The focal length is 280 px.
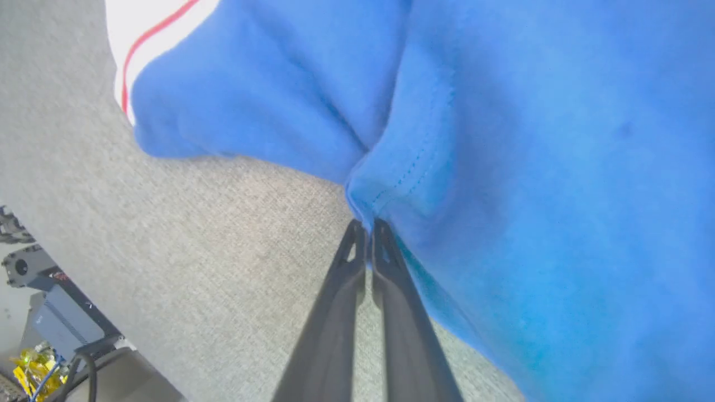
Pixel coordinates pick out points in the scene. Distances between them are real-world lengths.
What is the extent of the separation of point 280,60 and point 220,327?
12.6 cm

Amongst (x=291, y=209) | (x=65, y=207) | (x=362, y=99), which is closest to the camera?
(x=362, y=99)

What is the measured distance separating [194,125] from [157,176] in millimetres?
42

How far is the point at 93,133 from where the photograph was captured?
5.27 inches

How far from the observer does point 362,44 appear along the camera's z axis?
0.318ft

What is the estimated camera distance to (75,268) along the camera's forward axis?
5.78 inches

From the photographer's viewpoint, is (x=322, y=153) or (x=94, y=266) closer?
(x=322, y=153)

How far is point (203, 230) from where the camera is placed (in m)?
0.129

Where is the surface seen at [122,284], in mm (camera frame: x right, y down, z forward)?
(-127, 45, 142)

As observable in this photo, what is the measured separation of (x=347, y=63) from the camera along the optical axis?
9.8 cm

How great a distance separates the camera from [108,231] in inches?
5.49

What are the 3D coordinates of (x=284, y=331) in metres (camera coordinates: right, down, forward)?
(-0.035, 0.062, 0.128)

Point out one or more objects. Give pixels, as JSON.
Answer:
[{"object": "garment", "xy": [530, 140]}]

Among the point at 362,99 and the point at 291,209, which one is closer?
the point at 362,99

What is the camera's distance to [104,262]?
143mm

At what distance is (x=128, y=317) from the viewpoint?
14.4cm

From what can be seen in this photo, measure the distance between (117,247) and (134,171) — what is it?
0.042 m
